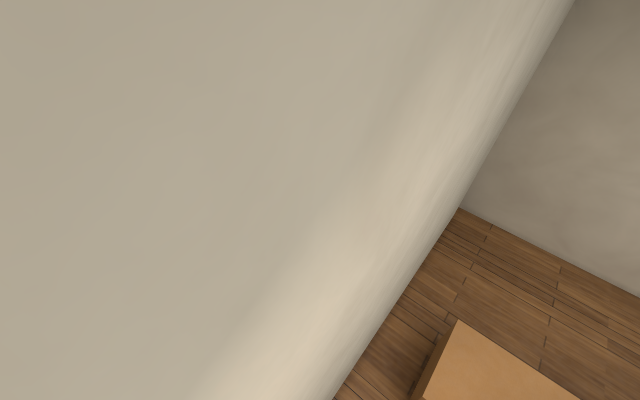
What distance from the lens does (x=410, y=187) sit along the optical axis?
49.7 cm

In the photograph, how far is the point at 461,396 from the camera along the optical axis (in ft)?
4.56

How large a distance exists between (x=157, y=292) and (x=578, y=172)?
271.1 cm

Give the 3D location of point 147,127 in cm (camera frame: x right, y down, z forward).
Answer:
(-5.6, -2.4, 9.8)

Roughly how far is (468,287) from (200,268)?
2.41m

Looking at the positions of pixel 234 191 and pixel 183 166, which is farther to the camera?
pixel 234 191

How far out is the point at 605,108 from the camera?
1833 millimetres

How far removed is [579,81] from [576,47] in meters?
0.20

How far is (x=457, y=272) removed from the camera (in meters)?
2.28

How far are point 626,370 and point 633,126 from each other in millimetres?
1494

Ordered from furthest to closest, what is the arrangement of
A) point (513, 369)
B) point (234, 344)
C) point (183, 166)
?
point (513, 369) → point (234, 344) → point (183, 166)

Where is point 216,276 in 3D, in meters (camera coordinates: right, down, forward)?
(-0.059, 0.044, 0.172)

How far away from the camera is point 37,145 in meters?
0.08

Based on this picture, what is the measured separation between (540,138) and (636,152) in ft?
1.63

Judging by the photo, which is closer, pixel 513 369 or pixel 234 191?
pixel 234 191

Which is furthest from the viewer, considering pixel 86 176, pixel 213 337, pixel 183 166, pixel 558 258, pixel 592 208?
pixel 558 258

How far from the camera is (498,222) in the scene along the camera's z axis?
2.64 meters

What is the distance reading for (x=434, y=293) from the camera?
2132 mm

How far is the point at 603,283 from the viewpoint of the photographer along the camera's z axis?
2315mm

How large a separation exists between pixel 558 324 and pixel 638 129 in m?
1.32

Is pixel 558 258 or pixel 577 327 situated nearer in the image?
pixel 577 327

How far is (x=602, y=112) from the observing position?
1.85 m

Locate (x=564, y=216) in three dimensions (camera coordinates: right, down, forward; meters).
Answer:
(1.862, 0.126, 2.285)
